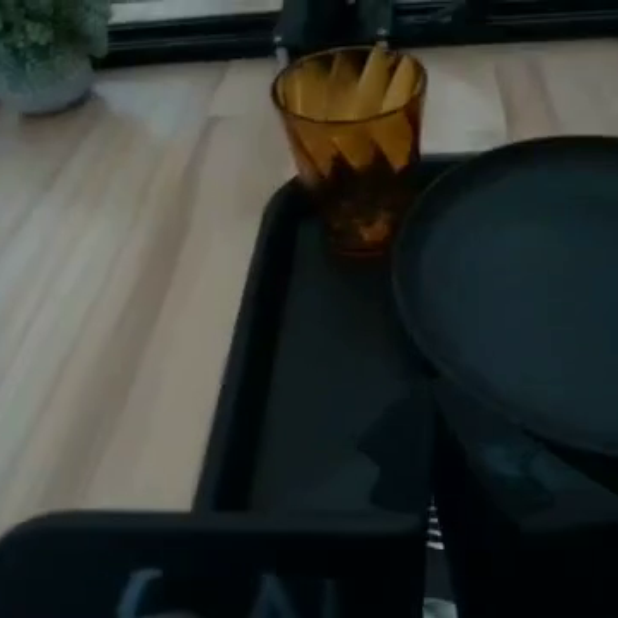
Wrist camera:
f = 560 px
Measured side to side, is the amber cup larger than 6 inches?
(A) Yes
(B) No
(B)
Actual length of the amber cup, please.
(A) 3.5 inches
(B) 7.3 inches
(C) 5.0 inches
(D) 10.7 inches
(C)
